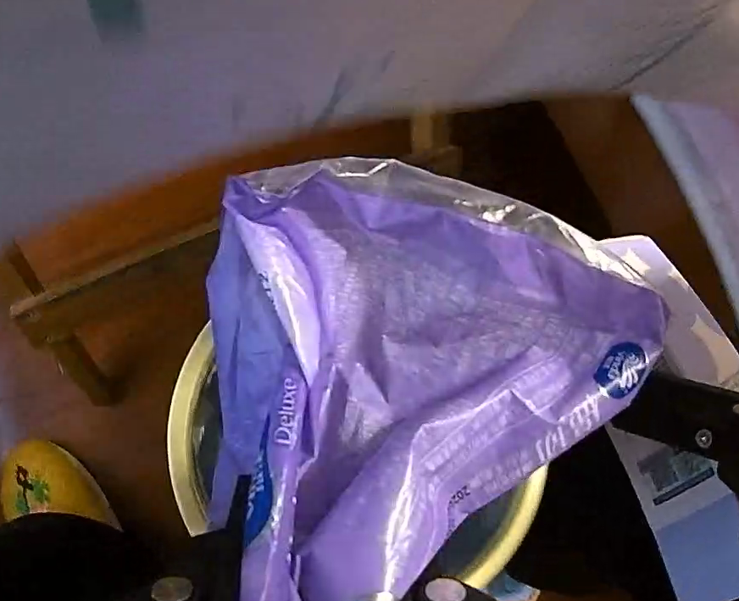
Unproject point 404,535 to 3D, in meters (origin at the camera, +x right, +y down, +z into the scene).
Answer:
(0.006, 0.037, 0.077)

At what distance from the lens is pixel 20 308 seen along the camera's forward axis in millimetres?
343

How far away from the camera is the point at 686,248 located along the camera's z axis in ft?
1.37

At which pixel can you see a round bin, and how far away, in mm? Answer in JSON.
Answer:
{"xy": [189, 432], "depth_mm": 274}

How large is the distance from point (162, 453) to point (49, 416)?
0.14m

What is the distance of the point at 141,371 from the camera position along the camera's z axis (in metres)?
0.51

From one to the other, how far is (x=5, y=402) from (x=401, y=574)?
57.2cm

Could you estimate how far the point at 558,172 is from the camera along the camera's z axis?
0.68 metres

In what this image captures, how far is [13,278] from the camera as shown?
33.3 centimetres

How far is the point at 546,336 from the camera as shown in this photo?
0.317 ft

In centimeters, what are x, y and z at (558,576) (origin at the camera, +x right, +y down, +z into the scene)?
(18.4, 24.6, 41.4)

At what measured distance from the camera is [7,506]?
0.40m

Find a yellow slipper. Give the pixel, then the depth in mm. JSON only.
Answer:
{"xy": [46, 483], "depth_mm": 404}

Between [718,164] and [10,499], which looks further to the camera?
[10,499]

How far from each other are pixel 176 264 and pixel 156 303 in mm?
158

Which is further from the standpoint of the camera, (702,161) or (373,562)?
(702,161)

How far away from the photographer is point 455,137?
2.170ft

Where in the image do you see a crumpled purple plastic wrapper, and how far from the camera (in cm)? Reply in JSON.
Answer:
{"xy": [385, 398], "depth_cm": 9.2}

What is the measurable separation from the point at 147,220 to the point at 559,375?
554mm

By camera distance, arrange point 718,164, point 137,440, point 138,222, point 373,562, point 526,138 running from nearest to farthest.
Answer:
point 373,562 → point 718,164 → point 137,440 → point 138,222 → point 526,138
